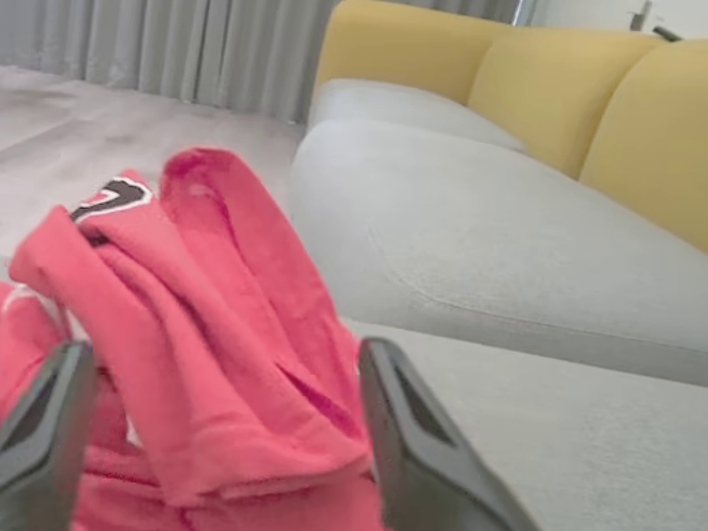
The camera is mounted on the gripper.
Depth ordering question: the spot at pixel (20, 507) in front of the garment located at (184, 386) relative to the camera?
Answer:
Yes
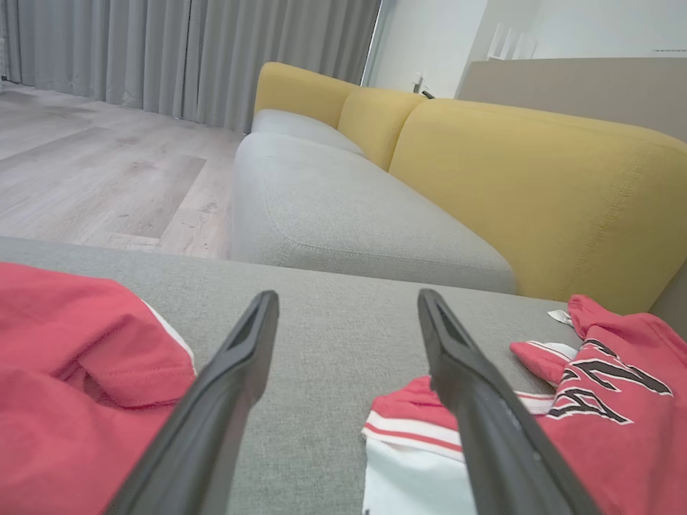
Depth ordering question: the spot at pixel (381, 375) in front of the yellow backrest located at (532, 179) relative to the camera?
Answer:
Yes
